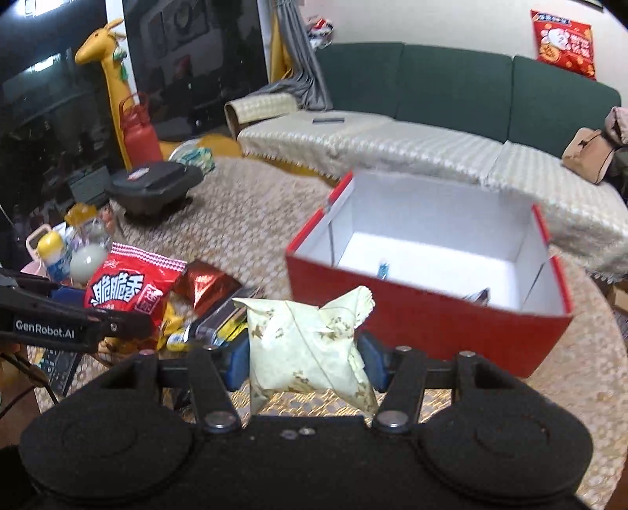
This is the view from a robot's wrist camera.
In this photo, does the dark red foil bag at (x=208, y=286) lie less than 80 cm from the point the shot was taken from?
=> yes
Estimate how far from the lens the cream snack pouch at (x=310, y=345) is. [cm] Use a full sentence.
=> The z-distance from the camera to the cream snack pouch at (x=310, y=345) is 11.6 cm.
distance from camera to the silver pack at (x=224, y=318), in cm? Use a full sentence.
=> The silver pack at (x=224, y=318) lies at roughly 30.5 cm from the camera.
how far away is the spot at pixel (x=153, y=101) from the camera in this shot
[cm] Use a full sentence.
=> The spot at pixel (x=153, y=101) lies at roughly 149.3 cm from the camera.
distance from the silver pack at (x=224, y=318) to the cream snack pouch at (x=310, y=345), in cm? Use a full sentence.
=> A straight line from the silver pack at (x=224, y=318) to the cream snack pouch at (x=310, y=345) would be 21.2 cm long.
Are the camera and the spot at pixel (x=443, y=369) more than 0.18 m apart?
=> no
